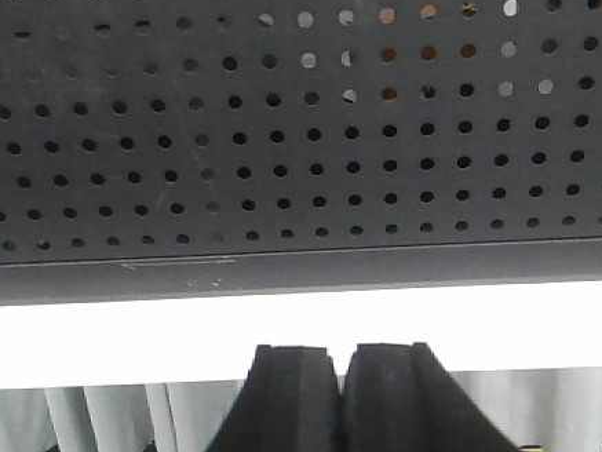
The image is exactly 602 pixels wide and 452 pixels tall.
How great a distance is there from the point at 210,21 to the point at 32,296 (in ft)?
0.53

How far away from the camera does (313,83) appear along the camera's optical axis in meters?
0.28

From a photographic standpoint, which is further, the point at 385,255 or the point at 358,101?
the point at 385,255

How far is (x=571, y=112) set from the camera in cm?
27.9

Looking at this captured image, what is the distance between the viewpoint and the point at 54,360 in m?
0.32

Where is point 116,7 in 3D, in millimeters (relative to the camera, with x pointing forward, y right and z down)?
(272, -72, -86)

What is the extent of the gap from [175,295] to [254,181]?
0.07 metres

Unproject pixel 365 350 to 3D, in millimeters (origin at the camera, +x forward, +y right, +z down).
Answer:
(110, 10, 20)

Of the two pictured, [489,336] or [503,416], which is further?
[503,416]

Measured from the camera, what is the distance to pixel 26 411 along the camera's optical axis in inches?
51.96

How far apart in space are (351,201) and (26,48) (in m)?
0.15

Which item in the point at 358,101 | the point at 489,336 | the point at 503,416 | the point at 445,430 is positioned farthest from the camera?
the point at 503,416

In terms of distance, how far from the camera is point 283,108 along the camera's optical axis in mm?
285

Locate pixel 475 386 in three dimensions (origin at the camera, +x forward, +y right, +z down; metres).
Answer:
(1.154, 0.297, 0.274)

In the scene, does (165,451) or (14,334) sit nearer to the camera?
(14,334)

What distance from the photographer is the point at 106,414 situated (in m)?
1.24

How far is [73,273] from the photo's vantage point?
330 mm

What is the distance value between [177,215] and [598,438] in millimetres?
1126

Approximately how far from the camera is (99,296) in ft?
1.10

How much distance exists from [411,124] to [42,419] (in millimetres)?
1251

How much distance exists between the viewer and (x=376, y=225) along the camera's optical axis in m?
0.31

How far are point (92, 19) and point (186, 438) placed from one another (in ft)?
3.55

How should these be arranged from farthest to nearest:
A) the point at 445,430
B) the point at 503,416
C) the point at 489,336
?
the point at 503,416
the point at 489,336
the point at 445,430
